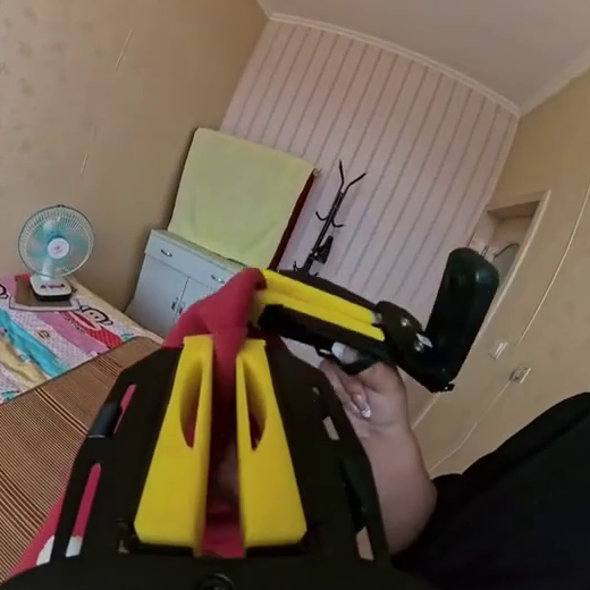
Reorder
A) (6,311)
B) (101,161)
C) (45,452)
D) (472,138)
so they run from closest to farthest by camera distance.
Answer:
(45,452) < (6,311) < (101,161) < (472,138)

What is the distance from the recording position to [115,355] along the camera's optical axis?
4.679ft

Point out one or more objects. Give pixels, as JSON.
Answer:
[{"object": "red long sleeve", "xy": [222, 320]}]

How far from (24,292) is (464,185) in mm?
3578

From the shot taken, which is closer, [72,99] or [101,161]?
[72,99]

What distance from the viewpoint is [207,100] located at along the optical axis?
2.549 m

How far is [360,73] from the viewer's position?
8.614ft

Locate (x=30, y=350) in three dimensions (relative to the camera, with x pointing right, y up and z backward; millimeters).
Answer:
(-1227, -222, -1138)

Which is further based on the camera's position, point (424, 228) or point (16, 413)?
point (424, 228)

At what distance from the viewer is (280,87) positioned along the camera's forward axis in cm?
274.0

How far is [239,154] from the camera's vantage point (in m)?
2.710

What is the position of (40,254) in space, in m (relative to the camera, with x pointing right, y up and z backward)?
(-1.399, 0.280, -1.419)

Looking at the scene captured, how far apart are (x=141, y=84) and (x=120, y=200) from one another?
89.7 centimetres

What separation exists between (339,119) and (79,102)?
7.011 ft

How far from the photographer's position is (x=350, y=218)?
2.977 metres

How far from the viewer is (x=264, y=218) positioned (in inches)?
110.76

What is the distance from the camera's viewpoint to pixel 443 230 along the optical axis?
9.484 ft

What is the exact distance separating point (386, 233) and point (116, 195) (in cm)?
234.2
